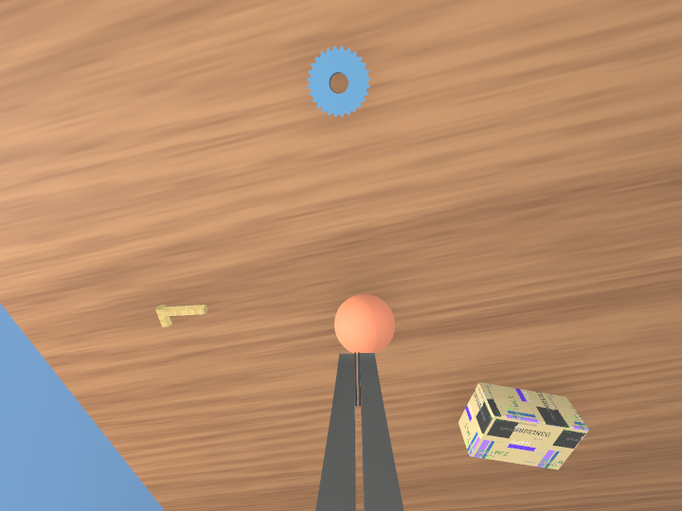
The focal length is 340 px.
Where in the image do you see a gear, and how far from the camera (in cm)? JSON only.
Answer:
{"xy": [324, 75], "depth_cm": 17.7}

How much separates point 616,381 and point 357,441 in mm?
233

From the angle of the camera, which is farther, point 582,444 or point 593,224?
point 582,444

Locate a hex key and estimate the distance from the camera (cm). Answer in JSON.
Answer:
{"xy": [178, 311], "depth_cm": 25.7}

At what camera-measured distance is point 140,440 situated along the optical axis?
336mm

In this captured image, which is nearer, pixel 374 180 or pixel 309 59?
pixel 309 59

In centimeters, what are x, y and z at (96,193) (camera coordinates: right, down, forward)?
(-16.3, -4.1, 22.5)

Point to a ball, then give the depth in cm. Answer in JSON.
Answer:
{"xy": [364, 324], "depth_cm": 22.0}

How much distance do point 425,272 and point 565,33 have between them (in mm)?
157

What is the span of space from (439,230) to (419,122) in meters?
0.07

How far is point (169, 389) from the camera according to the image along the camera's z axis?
0.997 ft

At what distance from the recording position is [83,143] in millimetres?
211

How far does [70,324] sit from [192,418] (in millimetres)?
135

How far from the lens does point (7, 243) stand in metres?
0.24

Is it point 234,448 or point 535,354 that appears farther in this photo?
point 234,448

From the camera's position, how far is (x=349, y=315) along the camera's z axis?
225 mm

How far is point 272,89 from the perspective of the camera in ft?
0.64

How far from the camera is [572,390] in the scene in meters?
0.29

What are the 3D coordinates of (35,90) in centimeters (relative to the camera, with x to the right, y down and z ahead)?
(-17.9, -9.7, 19.8)

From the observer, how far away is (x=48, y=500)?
1.588 feet

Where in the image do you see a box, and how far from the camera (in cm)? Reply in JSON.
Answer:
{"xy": [520, 426], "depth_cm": 26.5}
